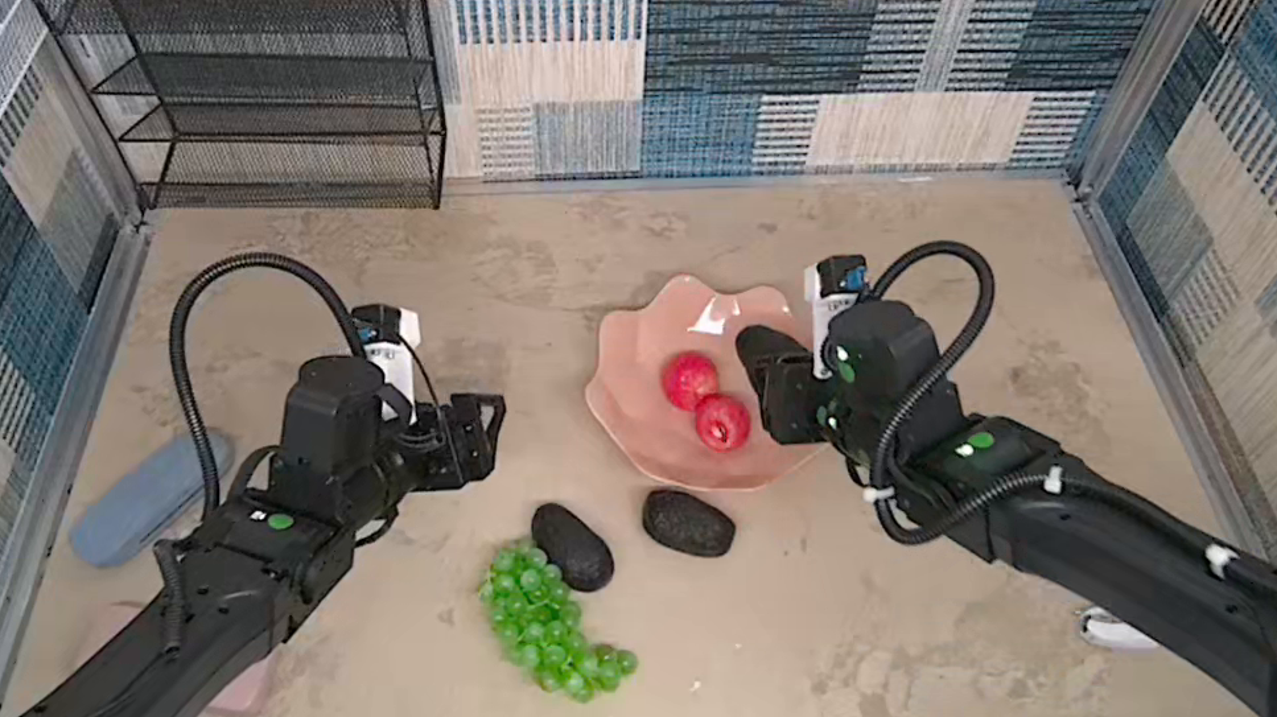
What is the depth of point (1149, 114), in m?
1.161
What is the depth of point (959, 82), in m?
1.171
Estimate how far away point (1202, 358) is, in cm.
107.1
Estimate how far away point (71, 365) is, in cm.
113.7
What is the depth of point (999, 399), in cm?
103.7
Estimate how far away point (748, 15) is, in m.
1.099
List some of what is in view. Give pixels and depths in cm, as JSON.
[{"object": "black wire mesh shelf", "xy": [215, 53], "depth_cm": 111.7}]
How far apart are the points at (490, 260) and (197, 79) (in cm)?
39.0
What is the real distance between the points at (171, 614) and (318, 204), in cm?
76.0
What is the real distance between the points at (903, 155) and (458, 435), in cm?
75.1
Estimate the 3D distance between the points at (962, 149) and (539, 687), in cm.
83.5
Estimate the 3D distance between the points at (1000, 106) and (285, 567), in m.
0.987
